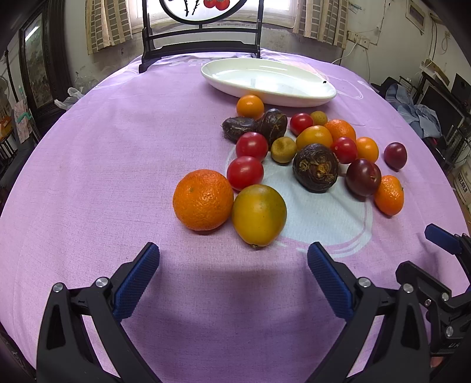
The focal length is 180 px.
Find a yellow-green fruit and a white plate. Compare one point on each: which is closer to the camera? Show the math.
Yellow-green fruit: pixel (259, 209), depth ~ 11.1 cm
White plate: pixel (282, 84), depth ~ 30.5 cm
Compare the depths: 11.1 < 30.5
Closer to the camera: yellow-green fruit
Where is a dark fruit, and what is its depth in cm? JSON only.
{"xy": [314, 164], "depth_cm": 14.5}
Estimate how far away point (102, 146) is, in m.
0.188
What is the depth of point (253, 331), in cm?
9.1
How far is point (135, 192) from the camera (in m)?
0.151
